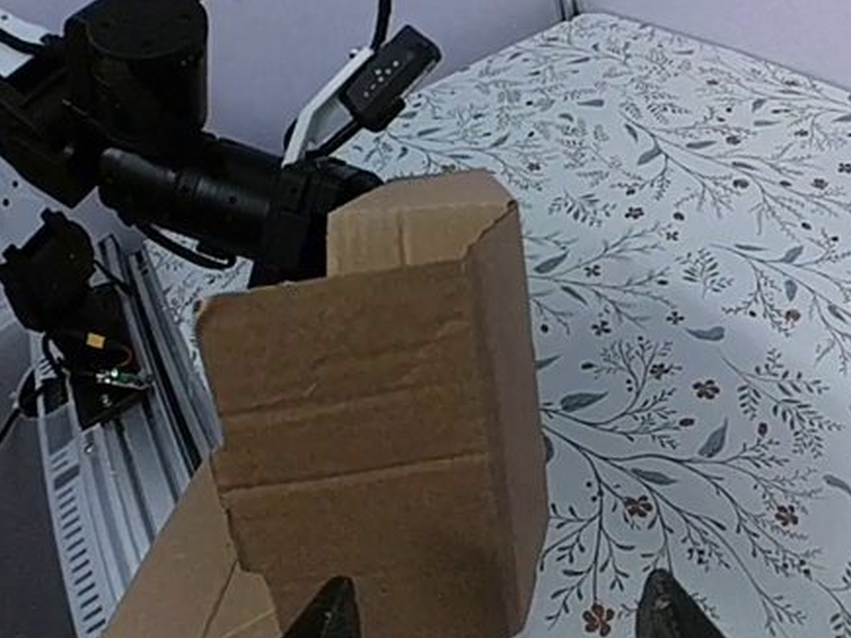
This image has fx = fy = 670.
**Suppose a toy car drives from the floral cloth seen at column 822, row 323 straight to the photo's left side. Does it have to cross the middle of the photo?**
yes

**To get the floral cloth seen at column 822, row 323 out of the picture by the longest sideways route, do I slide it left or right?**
left

